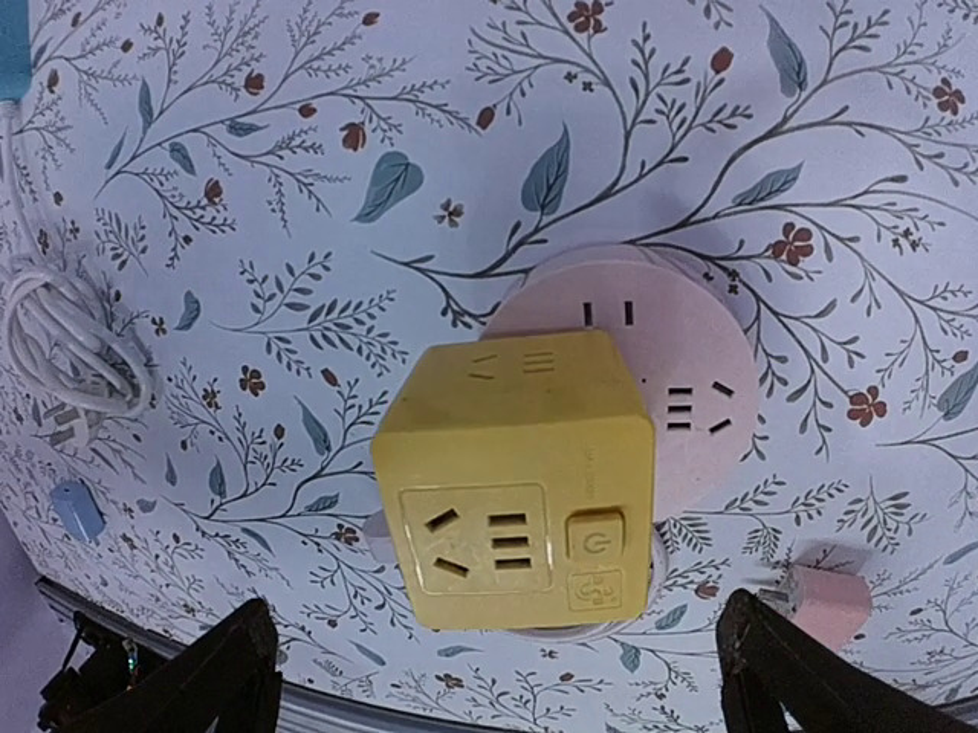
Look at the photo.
Give the plug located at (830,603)'s coordinates in the camera frame, in centimetres, with axes x right, y down, z forward.
15.2, 10.8, 18.3
In the camera's frame, with x right, y down, z forward, what is the (x, y, z) position of the round pink socket in centimetres?
6.0, -0.5, 15.6
Assuming camera axes x right, y down, z forward, what's the position vector of the yellow cube adapter with respect to the gripper fingertips, in centimetres?
0.3, -3.7, 1.0
